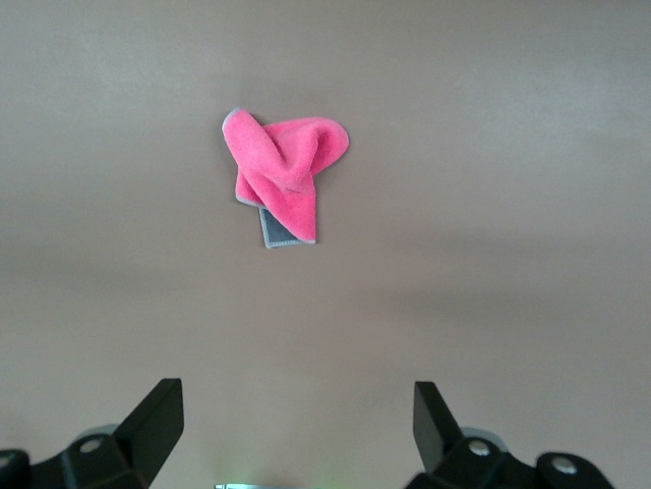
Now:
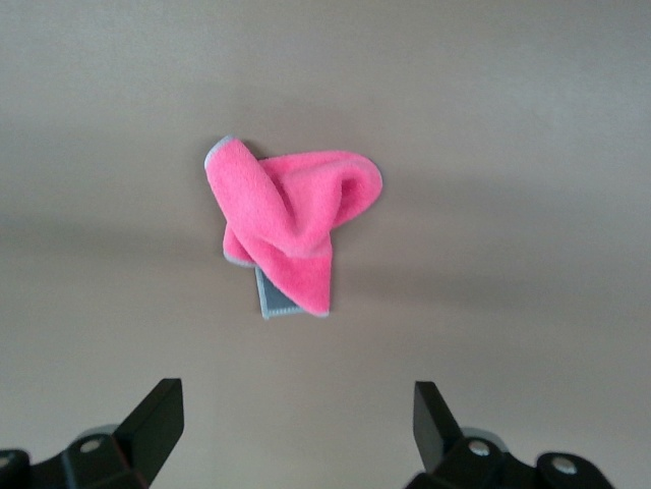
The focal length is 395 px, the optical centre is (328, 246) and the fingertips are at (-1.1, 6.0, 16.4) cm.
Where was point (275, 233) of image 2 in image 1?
[272, 169]
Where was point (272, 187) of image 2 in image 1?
[269, 140]
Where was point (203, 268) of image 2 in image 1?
[220, 213]
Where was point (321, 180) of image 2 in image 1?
[303, 133]
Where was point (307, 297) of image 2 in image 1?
[298, 226]
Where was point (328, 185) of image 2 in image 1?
[307, 135]
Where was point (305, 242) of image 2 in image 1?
[293, 174]
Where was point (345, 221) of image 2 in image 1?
[323, 168]
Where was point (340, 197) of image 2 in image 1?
[317, 144]
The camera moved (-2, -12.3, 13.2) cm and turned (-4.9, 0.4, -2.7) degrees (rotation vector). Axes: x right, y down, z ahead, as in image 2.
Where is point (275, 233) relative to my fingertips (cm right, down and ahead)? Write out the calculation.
Same point in image 1: (272, 169)
Lens distortion: small
Without the rotation = (272, 169) rotated by (4.9, -0.4, 2.7) degrees = (273, 130)
Shift in y = 130 - 233 = -103 px
Pixels from centre = 130 - 246 = -116 px
Depth = (focal length * move down - pixels from centre * move ahead) / shift = (395 * (-12.3) - (-116) * 13.2) / (-103) = (-4858.5 - (-1531.2)) / (-103) = -3327.3 / (-103) = 32.3 cm
Right of the camera = (x - centre x) * depth / focal length = (275 - 328) * 32.3 / 395 = -4.3 cm
Down from the camera = (y - centre y) * depth / focal length = (233 - 246) * 32.3 / 395 = -1.1 cm
From the fingertips = (right, down, depth) - fingertips = (-4.3, -1.1, 32.3) - (-1.1, 6.0, 16.4) = (-3.2, -7.1, 15.9) cm
Between the fingers? no
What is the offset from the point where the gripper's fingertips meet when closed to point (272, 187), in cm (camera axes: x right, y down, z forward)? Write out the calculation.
Same point in image 1: (269, 140)
Lens distortion: small
Without the rotation = (269, 140) rotated by (4.9, -0.4, 2.7) degrees = (271, 100)
Shift in y = 100 - 187 = -87 px
Pixels from centre = 100 - 246 = -146 px
Depth = (focal length * move down - pixels from centre * move ahead) / shift = (395 * (-12.3) - (-146) * 13.2) / (-87) = (-4858.5 - (-1927.2)) / (-87) = -2931.3 / (-87) = 33.7 cm
Right of the camera = (x - centre x) * depth / focal length = (272 - 328) * 33.7 / 395 = -4.8 cm
Down from the camera = (y - centre y) * depth / focal length = (187 - 246) * 33.7 / 395 = -5.0 cm
From the fingertips = (right, down, depth) - fingertips = (-4.8, -5.0, 33.7) - (-1.1, 6.0, 16.4) = (-3.7, -11.0, 17.3) cm
Between the fingers? no
